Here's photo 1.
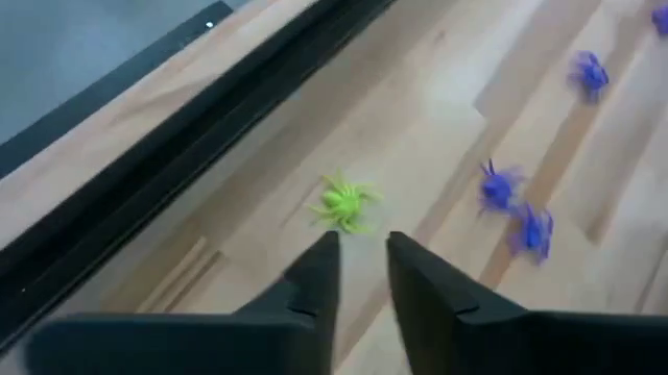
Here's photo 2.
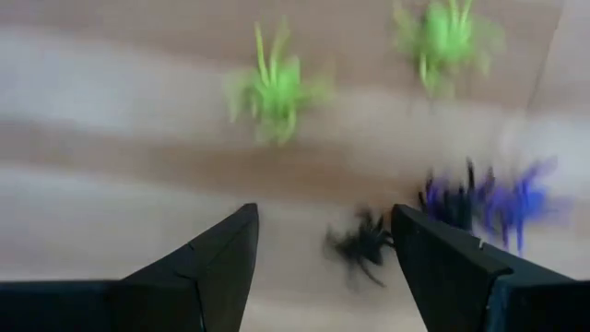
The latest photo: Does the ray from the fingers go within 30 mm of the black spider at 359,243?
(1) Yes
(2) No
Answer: 1
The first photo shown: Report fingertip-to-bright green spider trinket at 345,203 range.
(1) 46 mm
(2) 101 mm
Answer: 1
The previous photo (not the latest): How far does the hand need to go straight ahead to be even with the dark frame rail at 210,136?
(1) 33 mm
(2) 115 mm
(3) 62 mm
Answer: 1
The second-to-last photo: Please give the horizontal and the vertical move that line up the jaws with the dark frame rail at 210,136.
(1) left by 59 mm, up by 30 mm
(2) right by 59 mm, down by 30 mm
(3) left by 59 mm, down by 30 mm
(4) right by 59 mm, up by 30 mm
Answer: 1
